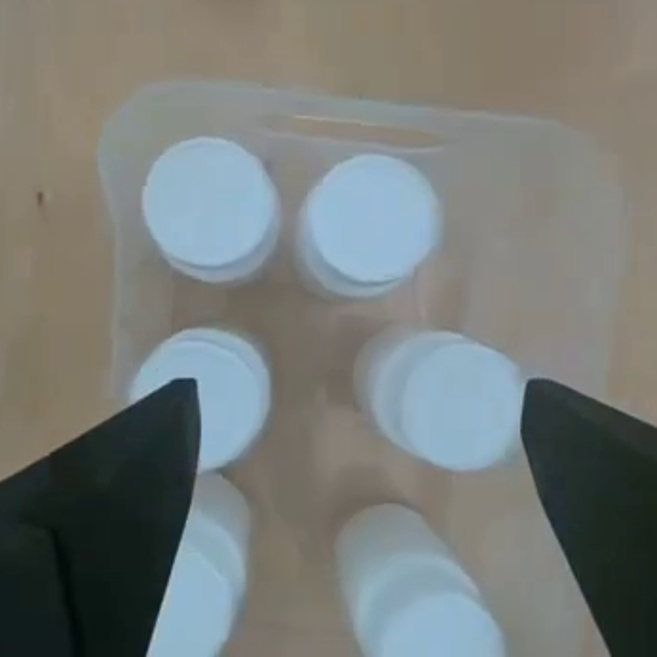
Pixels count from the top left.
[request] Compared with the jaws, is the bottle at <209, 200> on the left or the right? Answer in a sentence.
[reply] Relative to the end effector, the bottle at <209, 200> falls on the left.
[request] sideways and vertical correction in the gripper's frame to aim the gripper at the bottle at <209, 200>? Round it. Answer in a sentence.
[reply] Aligning the claw with the bottle at <209, 200> in the tool frame takes 0.03 m to the left and 0.03 m up.
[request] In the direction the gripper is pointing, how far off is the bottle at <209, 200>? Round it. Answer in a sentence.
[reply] Along the gripper's pointing direction, the bottle at <209, 200> lies ahead of the fingertips by 0.07 m.
